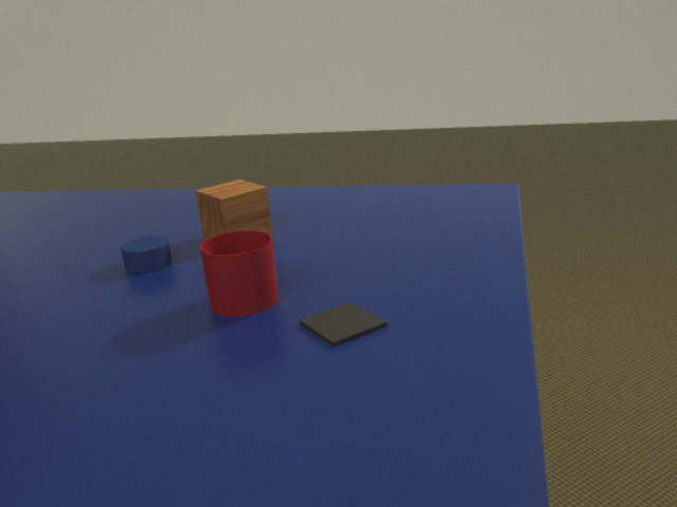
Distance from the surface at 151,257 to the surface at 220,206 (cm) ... 8.4 centimetres
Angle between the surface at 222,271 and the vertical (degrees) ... 1°
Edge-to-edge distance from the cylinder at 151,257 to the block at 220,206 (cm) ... 5.1 centimetres
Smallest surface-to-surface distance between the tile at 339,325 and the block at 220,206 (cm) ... 19.3 centimetres
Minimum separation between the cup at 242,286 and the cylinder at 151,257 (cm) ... 9.9 centimetres
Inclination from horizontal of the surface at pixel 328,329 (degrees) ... 0°
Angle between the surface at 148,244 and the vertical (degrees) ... 89°
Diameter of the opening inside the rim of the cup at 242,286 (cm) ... 5.6 centimetres
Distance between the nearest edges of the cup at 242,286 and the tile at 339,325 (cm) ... 4.1 centimetres
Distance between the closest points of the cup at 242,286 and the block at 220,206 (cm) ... 10.2 centimetres
